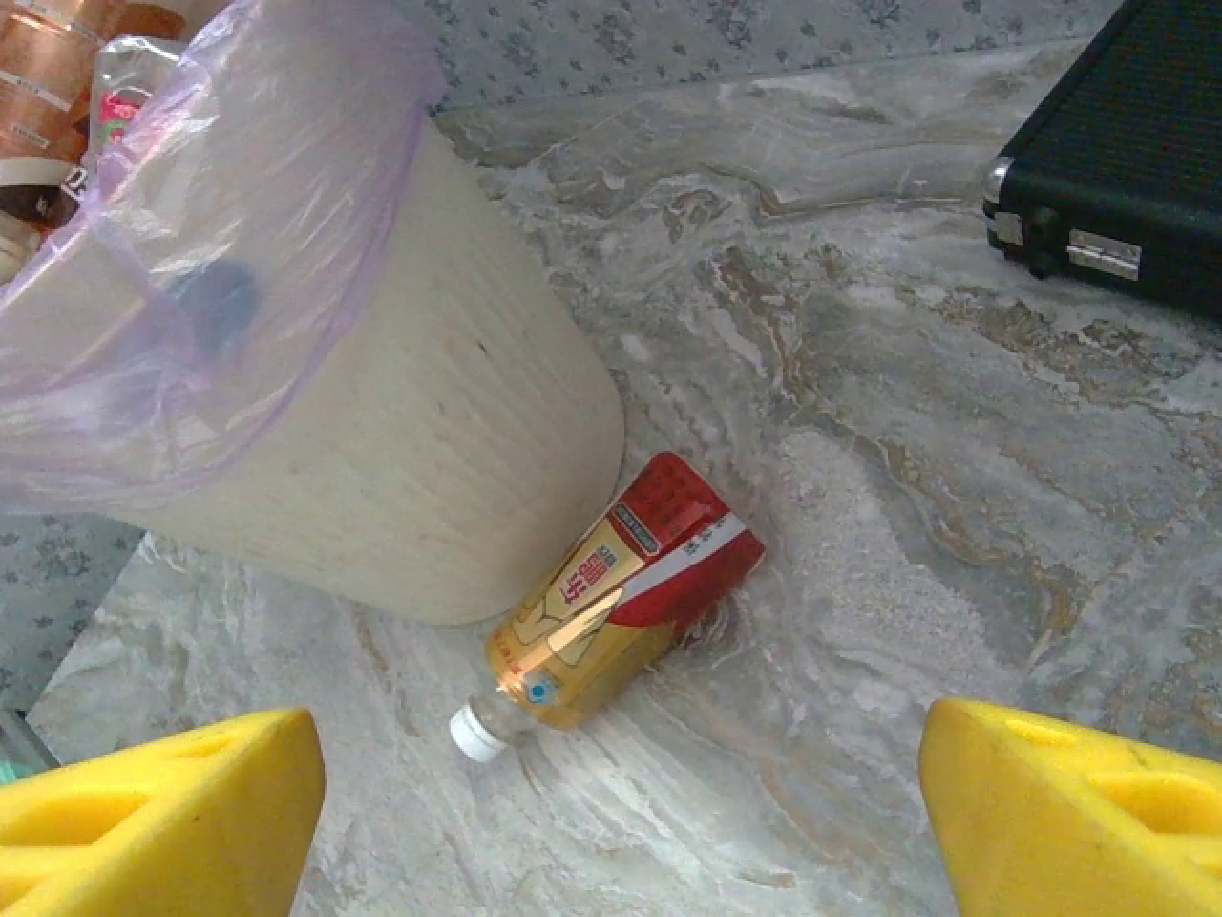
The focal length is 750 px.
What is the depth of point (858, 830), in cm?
31.5
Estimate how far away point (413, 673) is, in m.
0.466
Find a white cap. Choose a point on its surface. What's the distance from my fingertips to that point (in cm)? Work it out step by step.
Where the fingertips would meet: pixel (621, 741), depth ≈ 9.3 cm
White cap: pixel (478, 744), depth ≈ 37.3 cm
Ahead = object depth - fingertip depth = 37.3 - 9.3 = 28.0 cm
Right of the fingertips ≈ -6.9 cm
Down from the fingertips ≈ 10.8 cm
Distance = √(ahead² + right² + down²) = √(28.0² + (-6.9)² + 10.8²) = 30.8 cm
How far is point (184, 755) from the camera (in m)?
0.076
